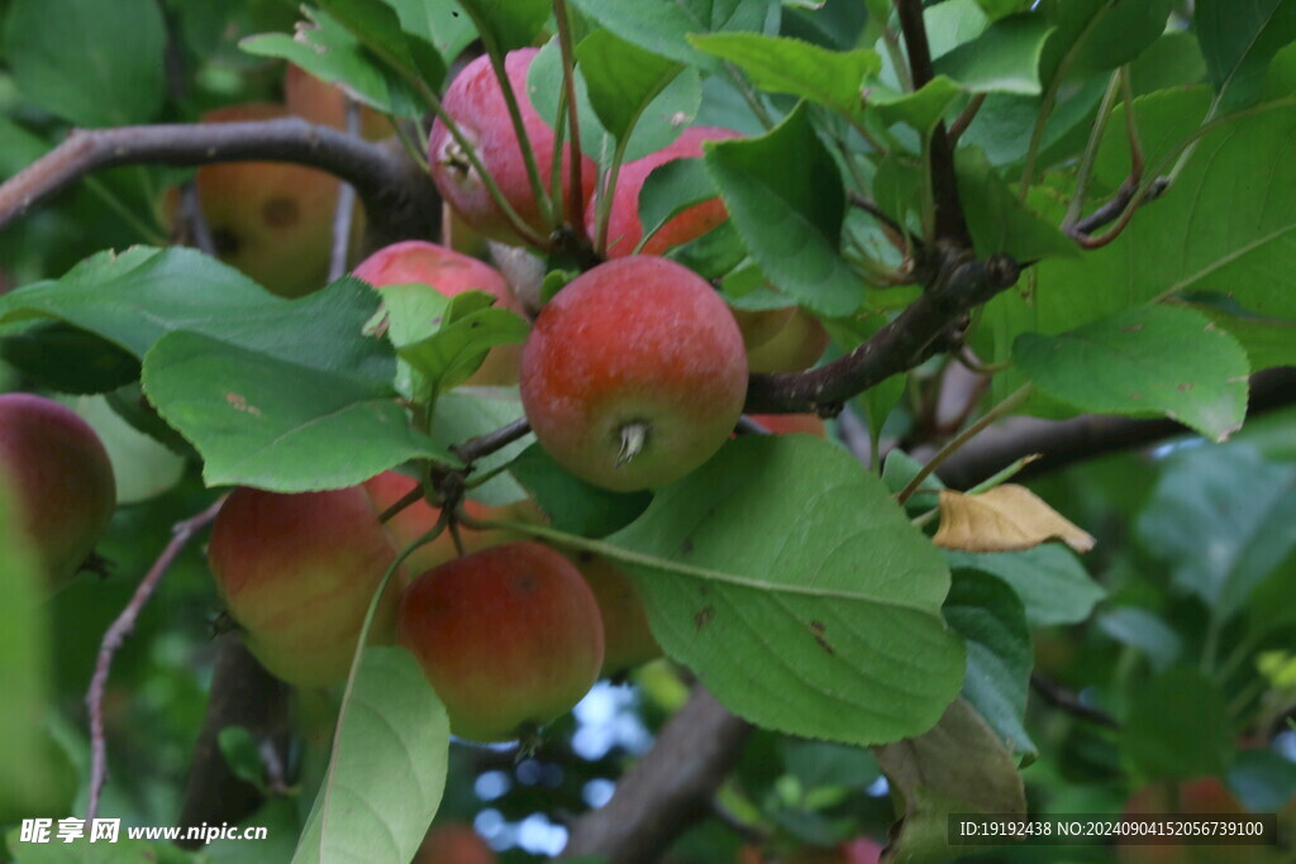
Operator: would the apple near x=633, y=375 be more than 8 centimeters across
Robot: No.
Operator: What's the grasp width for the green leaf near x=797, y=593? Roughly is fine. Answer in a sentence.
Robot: The width across the green leaf near x=797, y=593 works out to 6 centimeters.
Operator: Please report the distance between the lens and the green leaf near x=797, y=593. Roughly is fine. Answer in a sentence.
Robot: The depth of the green leaf near x=797, y=593 is 41 centimeters.
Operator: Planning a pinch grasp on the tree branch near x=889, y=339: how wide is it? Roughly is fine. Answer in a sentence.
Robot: Edge to edge, the tree branch near x=889, y=339 spans 1 centimeter.
